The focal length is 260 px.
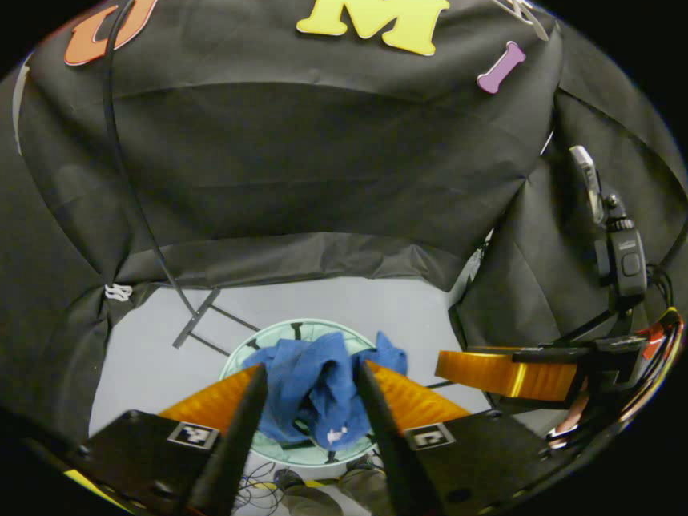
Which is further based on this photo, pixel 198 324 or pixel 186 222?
pixel 198 324

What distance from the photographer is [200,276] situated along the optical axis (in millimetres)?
866

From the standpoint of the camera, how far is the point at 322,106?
46.6 cm

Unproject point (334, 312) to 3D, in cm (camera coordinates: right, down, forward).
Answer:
(-3.6, 24.6, 100.4)

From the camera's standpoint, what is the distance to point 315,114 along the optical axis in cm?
48.2

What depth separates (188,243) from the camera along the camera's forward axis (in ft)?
2.405

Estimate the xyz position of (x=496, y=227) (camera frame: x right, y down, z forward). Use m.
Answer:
(0.605, -0.132, 0.879)

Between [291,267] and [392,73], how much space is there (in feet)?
2.569

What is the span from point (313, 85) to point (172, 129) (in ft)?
1.070

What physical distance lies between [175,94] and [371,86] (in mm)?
420

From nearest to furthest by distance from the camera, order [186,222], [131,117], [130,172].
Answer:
1. [131,117]
2. [130,172]
3. [186,222]

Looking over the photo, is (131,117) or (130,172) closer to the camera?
(131,117)

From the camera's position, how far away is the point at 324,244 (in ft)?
2.945

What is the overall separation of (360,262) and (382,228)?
209 millimetres

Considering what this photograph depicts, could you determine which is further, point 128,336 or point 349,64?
point 128,336

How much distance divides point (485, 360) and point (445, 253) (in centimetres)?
84.0

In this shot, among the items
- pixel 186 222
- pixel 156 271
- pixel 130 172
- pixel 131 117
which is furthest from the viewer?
pixel 156 271

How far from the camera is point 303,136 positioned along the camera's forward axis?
52.3 centimetres

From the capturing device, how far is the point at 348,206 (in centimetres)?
75.2

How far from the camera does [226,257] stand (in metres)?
0.834

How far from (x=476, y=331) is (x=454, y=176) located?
2.425 ft

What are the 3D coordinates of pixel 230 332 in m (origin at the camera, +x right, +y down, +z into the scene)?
(-0.422, 0.323, 0.857)

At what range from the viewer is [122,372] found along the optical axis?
1.941 ft
